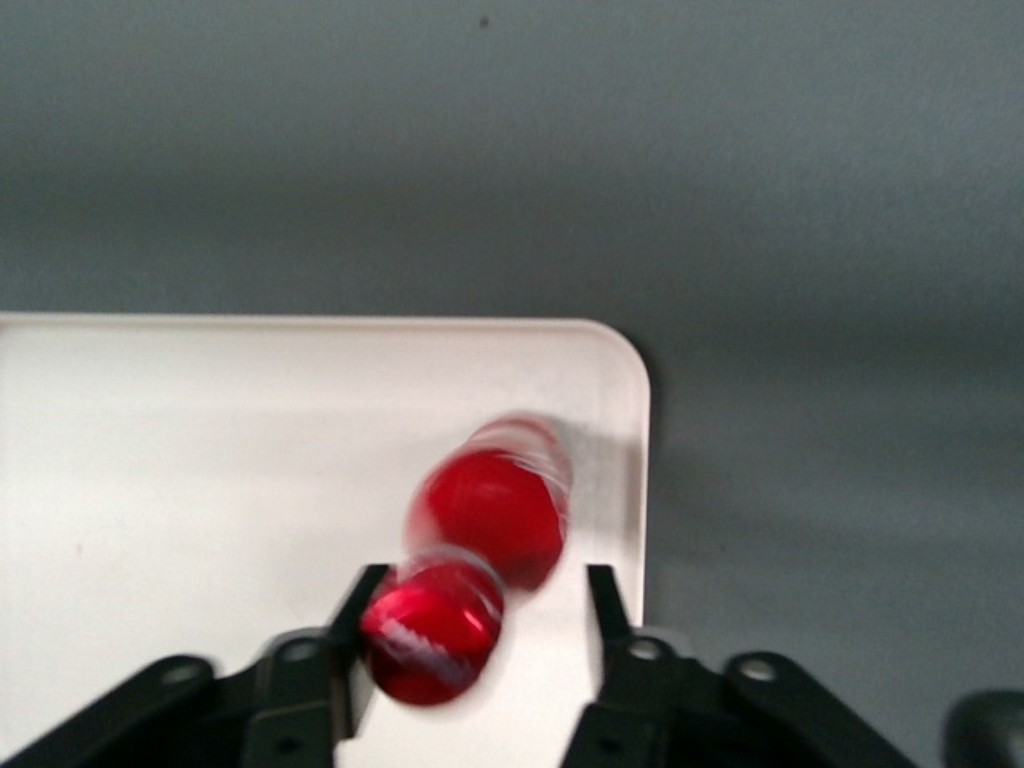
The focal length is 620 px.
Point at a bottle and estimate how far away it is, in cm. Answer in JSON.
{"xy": [488, 516], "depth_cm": 16.5}
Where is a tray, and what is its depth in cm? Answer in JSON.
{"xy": [208, 472], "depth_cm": 32.6}
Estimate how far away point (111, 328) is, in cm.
33.0
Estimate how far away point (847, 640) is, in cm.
29.4
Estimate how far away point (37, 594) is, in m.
0.340
